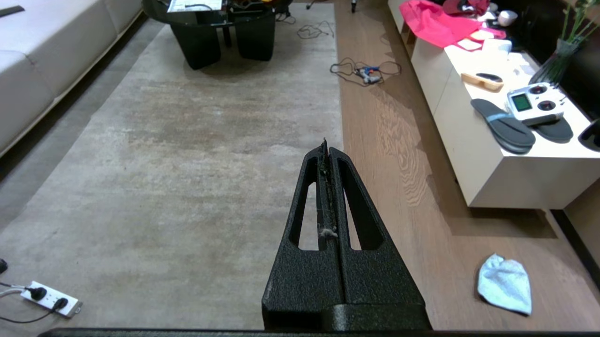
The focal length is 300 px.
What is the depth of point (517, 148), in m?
0.981
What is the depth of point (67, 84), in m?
1.710
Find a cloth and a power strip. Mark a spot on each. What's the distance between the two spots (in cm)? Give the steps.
Cloth: at (504, 283), depth ≈ 107.9 cm
Power strip: at (49, 297), depth ≈ 104.8 cm
Offset in the image plane ≈ 160.4 cm
Depth offset = 107.9 − 104.8 = 3.1 cm
Distance = √(offset in the image plane² + depth offset²) = √(160.4² + 3.1²) = 160.4 cm
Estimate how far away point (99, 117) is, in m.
1.728
